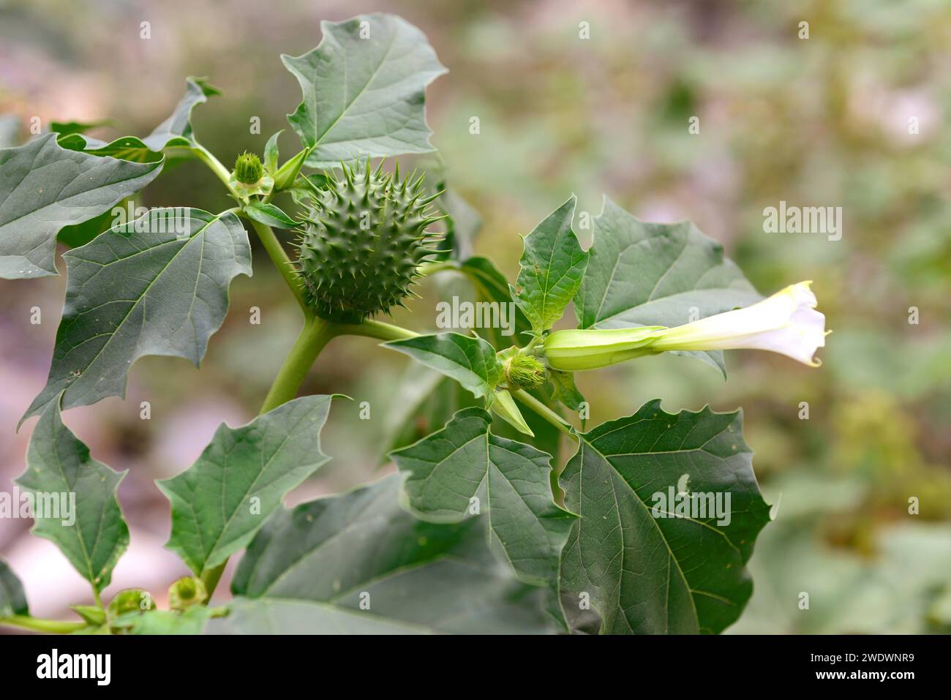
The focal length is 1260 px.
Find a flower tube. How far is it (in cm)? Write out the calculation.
Pixel: (709, 333)
Edge pixels: (545, 352), (824, 320)
Size in pixels = sqrt((824 - 545)**2 + (352 - 320)**2) = 281 px
Physical size ~ 7.6 cm
Distance from the camera = focal length * physical size / size in pixels = 1260 * 7.6 / 281 = 34.1 cm
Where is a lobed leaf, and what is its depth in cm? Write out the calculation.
Pixel: (377, 573)
Edge pixels: (243, 564), (539, 589)
Size in pixels = sqrt((539 - 243)**2 + (589 - 564)**2) = 297 px
Physical size ~ 6.8 cm
Distance from the camera = focal length * physical size / size in pixels = 1260 * 6.8 / 297 = 28.8 cm
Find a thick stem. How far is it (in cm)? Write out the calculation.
Pixel: (298, 361)
Edge pixels: (265, 412), (324, 320)
Size in pixels = sqrt((324 - 265)**2 + (412 - 320)**2) = 109 px
Physical size ~ 3.1 cm
Distance from the camera = focal length * physical size / size in pixels = 1260 * 3.1 / 109 = 35.8 cm
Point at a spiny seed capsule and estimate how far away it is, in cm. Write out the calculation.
Pixel: (363, 243)
Edge pixels: (325, 317), (398, 164)
Size in pixels = sqrt((398 - 325)**2 + (317 - 164)**2) = 170 px
Physical size ~ 4.7 cm
Distance from the camera = focal length * physical size / size in pixels = 1260 * 4.7 / 170 = 34.8 cm
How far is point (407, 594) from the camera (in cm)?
28.3
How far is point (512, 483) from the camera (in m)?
0.320
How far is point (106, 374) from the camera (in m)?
0.319
